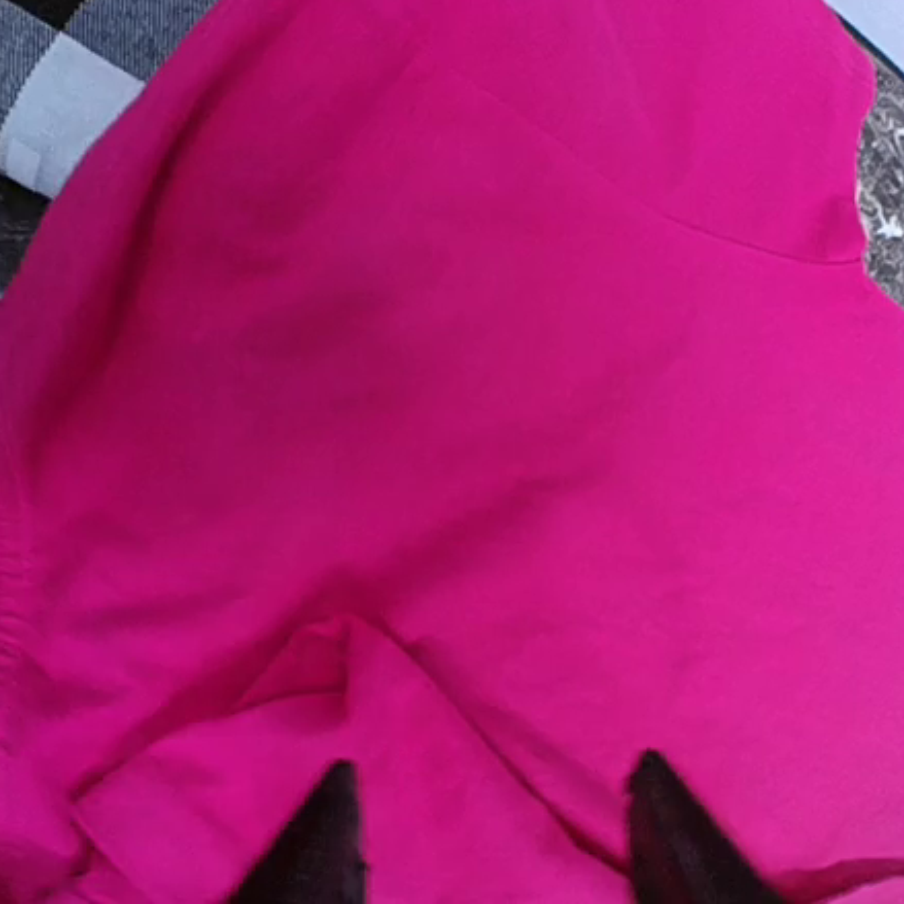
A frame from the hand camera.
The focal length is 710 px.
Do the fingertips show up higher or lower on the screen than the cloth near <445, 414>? Lower.
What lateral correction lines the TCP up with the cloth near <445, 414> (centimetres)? Left 1.1 cm.
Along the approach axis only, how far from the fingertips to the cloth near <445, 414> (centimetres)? 8.8 cm.
